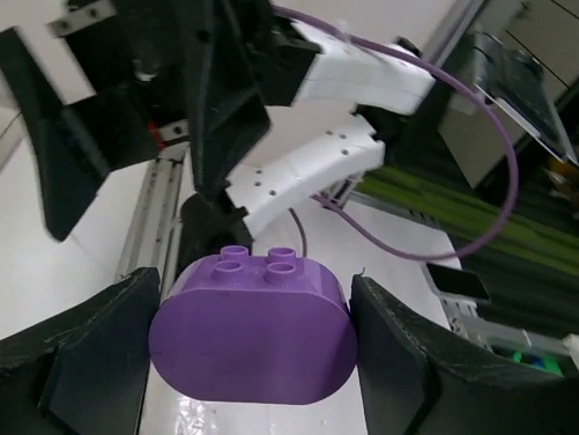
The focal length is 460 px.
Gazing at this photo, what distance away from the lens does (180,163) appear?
0.82 m

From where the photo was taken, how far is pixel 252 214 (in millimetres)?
527

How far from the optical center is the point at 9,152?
25.10 inches

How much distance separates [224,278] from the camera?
0.441ft

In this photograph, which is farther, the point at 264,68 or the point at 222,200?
the point at 222,200

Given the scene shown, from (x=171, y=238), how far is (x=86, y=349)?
2.004 feet

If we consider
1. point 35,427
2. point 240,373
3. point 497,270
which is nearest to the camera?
point 35,427

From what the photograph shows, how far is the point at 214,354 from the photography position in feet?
0.44

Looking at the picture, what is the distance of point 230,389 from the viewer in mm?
138

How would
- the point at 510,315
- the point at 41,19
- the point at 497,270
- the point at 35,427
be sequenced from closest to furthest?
the point at 35,427, the point at 41,19, the point at 510,315, the point at 497,270

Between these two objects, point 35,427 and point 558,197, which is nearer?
point 35,427

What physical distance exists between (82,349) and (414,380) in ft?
0.20

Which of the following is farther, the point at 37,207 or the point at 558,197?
the point at 558,197

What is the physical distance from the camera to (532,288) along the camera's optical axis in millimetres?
2939

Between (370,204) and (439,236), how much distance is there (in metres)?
0.18

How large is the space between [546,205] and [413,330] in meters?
4.64

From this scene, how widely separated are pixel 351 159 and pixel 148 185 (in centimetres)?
35.8

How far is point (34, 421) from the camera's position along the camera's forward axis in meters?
0.07

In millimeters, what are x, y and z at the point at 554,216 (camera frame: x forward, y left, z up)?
(4020, -2306, 3)

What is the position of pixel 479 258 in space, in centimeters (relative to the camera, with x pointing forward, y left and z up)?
(290.9, -120.0, -26.2)

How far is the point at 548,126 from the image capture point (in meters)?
0.69

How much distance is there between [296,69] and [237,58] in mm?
139

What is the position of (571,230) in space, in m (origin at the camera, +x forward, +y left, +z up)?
(3.969, -2.427, -0.116)
